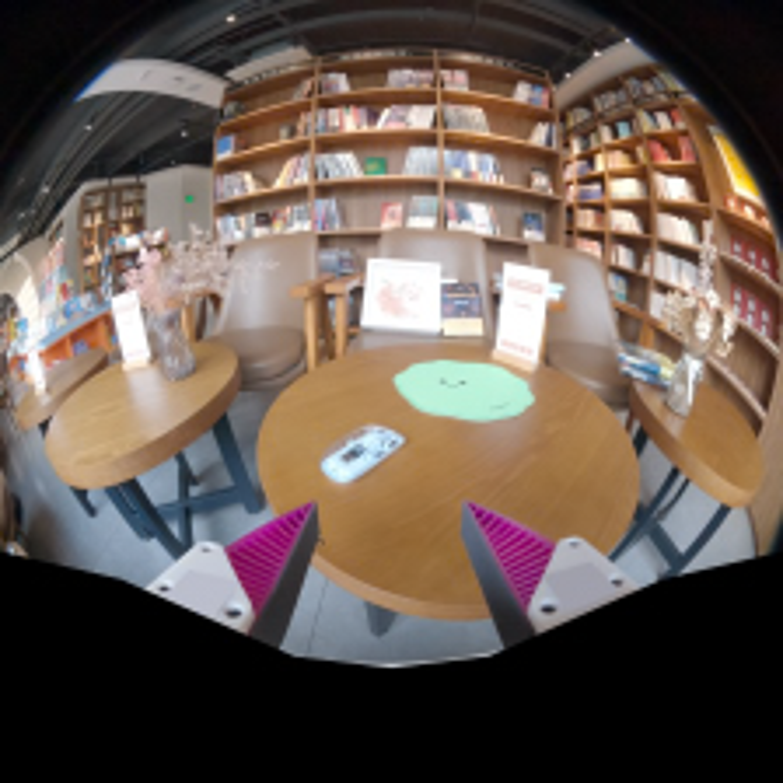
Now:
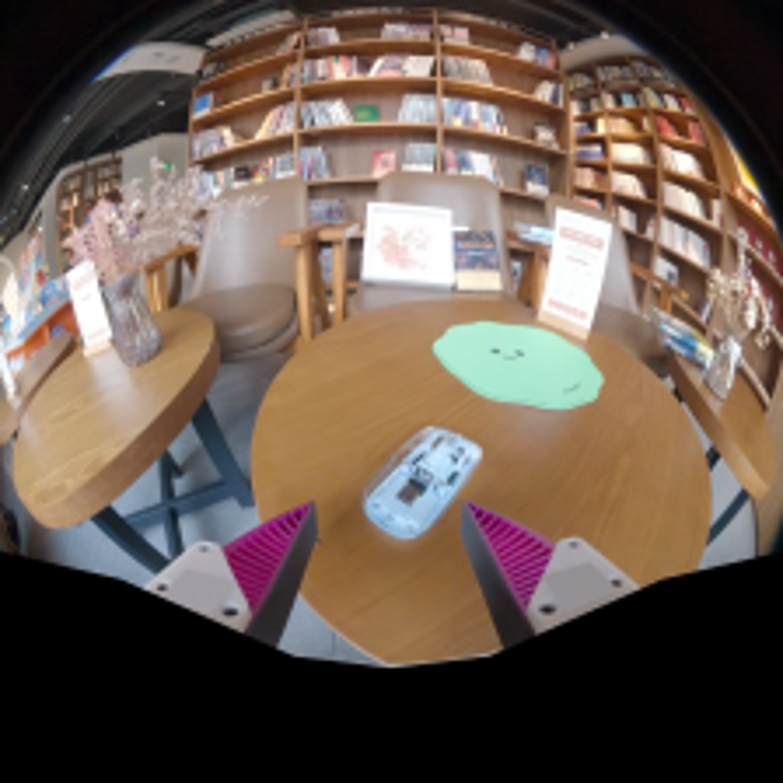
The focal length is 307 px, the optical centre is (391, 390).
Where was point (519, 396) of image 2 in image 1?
[449, 411]
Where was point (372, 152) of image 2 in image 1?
[381, 204]
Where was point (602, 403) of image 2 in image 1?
[525, 417]
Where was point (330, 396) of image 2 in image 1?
[314, 407]
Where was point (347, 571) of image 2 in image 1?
[304, 499]
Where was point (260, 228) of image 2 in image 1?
[277, 277]
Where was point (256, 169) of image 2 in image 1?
[275, 216]
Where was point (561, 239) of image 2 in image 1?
[508, 288]
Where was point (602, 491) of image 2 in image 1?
[500, 475]
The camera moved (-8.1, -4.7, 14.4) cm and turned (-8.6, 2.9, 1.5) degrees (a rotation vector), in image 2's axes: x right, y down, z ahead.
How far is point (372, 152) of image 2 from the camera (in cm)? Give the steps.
Match in image 1: (381, 204)
Lens distortion: too large to triangulate
Estimated depth: about 160.6 cm
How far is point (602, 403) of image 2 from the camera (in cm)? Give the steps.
Match in image 1: (525, 417)
Lens distortion: too large to triangulate
Estimated depth: about 32.5 cm
